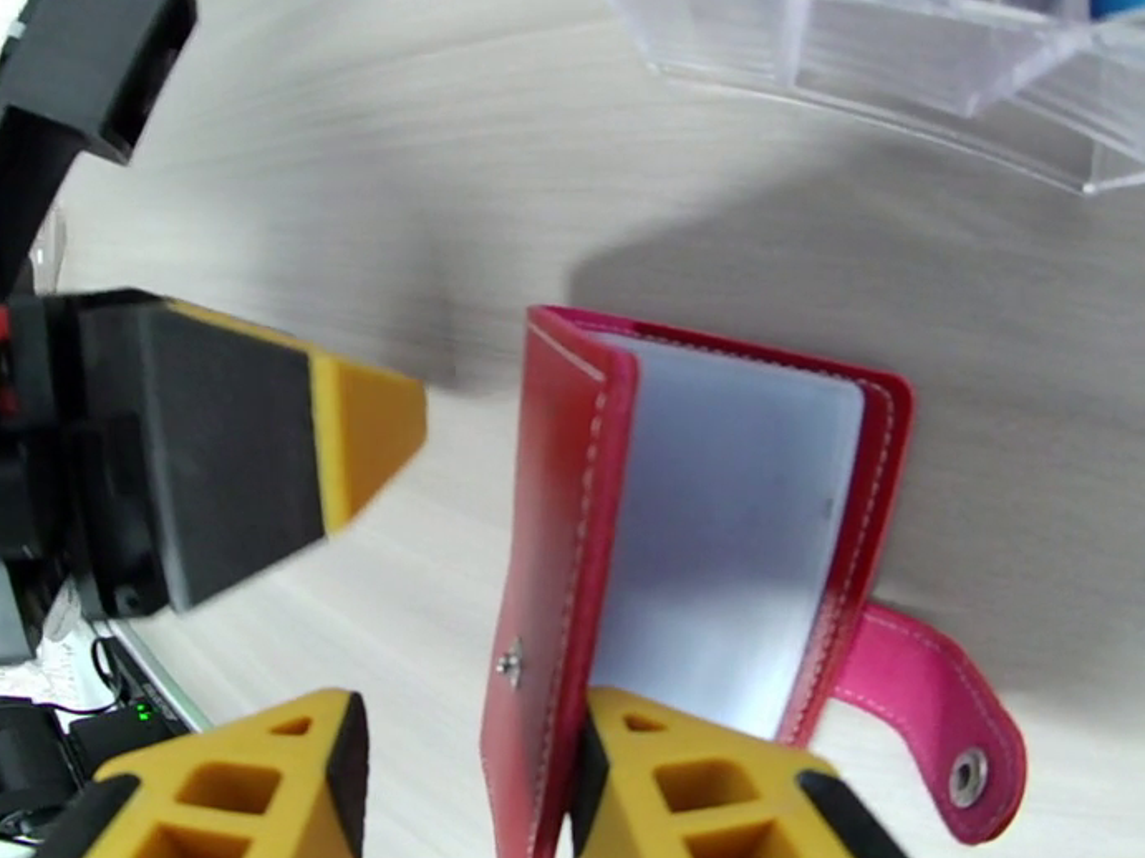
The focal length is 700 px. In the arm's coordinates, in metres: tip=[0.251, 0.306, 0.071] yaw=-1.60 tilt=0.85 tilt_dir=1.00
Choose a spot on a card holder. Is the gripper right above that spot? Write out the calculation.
Card holder: at (715, 527)
Where the gripper would land: (534, 698)
Offset right in the image ≈ 0.010 m
Offset up in the image ≈ 0.020 m
Image right, in the arm's axes = (cos(yaw), sin(yaw)) = (cos(-1.60), sin(-1.60)) = (-0.029, -1.000)
Image up, in the arm's axes = (-sin(yaw), cos(yaw)) = (1.000, -0.029)
Move = offset right · image right + offset up · image up = 0.010 · (-0.029, -1.000) + 0.020 · (1.000, -0.029) = (0.020, -0.011) m
Target = tip + move = (0.251, 0.306) + (0.020, -0.011) = (0.271, 0.295) m
Distance to move = √(0.020² + (-0.011)²) = 0.023 m
Lined up (within 0.02 m)? 0.023 ≥ 0.02, so no
